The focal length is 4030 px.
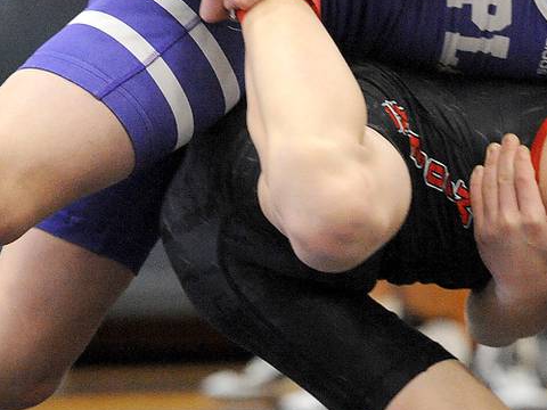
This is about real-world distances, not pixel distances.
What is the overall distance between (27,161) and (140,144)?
0.21 meters

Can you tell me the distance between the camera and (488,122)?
187 inches

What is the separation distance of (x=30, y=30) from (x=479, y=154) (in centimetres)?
583

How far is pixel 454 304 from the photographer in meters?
9.72

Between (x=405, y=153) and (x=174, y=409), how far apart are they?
4.58 metres

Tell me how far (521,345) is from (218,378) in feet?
2.56

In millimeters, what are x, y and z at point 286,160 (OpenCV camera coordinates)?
(13, -46, 4120)

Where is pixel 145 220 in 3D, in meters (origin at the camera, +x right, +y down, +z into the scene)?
(-0.16, 0.02, 4.91)

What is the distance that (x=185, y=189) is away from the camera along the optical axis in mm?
4712

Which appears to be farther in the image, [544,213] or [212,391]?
[212,391]

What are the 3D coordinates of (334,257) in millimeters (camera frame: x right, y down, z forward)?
(64, 56, 4238)

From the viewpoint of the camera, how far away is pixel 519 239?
14.8ft

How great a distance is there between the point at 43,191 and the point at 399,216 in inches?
14.9

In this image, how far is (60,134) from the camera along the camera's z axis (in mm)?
4279

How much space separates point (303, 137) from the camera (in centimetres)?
412

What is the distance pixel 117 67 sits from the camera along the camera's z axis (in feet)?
14.5

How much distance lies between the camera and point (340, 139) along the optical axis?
4162 millimetres

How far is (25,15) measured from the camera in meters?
10.5

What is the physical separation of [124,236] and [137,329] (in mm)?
6053

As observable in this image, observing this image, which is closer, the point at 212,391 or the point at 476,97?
the point at 476,97
